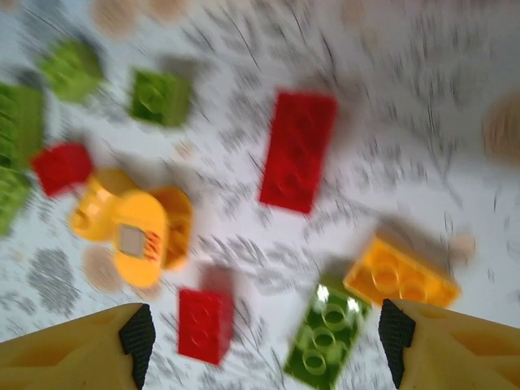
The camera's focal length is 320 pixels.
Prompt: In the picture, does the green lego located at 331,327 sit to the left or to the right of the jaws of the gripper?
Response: Right.

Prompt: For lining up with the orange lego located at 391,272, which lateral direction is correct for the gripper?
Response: Right.

